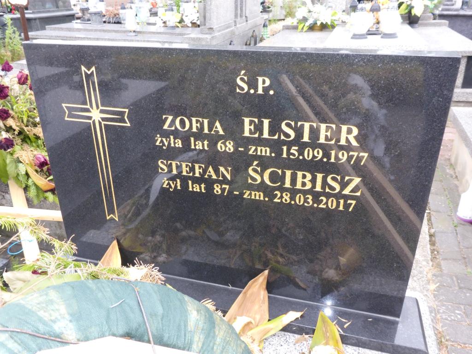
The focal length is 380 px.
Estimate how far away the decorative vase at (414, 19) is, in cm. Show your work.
Edges: (408, 13), (419, 20)
True size ≈ 18.1 cm
Size in pixels = √((419 − 408)² + (20 − 13)²) = 13 px
Distance from the camera = focal length × true size / size in pixels = 380 × 18.1 / 13 = 529.1 cm
